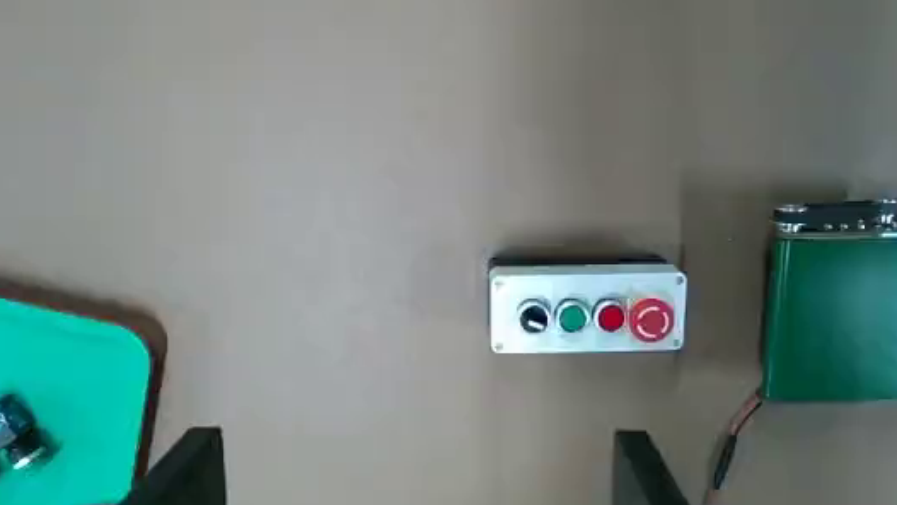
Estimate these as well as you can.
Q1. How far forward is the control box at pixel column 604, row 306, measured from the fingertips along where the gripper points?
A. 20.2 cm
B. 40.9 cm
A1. B

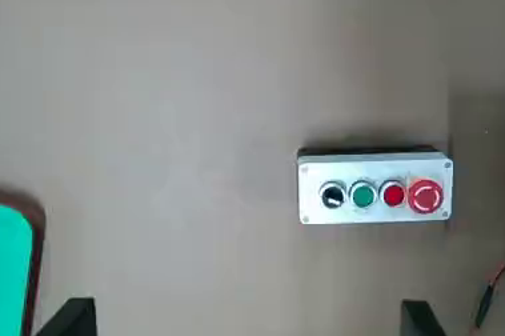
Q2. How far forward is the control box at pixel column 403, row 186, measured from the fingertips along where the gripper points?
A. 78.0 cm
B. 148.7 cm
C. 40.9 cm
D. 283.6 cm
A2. C

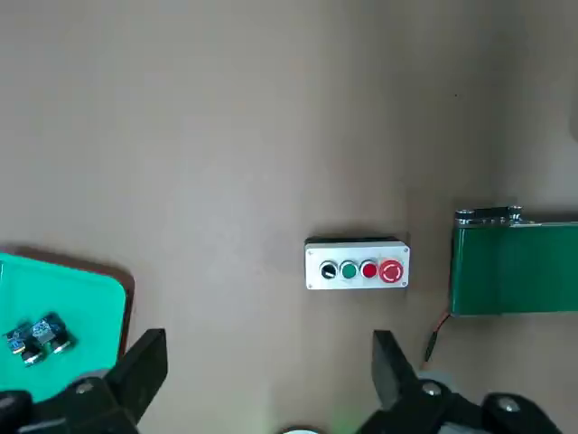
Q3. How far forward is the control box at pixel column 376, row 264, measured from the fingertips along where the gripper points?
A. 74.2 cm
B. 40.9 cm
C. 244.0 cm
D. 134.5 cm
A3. B

